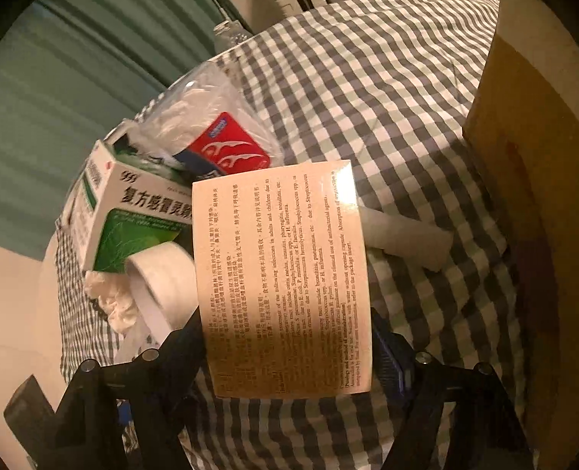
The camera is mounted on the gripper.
The range from the camera to the surface at (307, 326) is 3.4 in.
The camera depth at the surface at (388, 305) is 4.5 in.
Given the surface at (135, 190) and the surface at (277, 322), the farther one from the lens is the surface at (135, 190).
As for the surface at (457, 250) and the surface at (183, 68), the farther away is the surface at (183, 68).
In this image, the depth of the surface at (436, 134) is roughly 4.9 in.
The direct distance between the surface at (135, 190) and the surface at (388, 305) works out to 6.3 in.
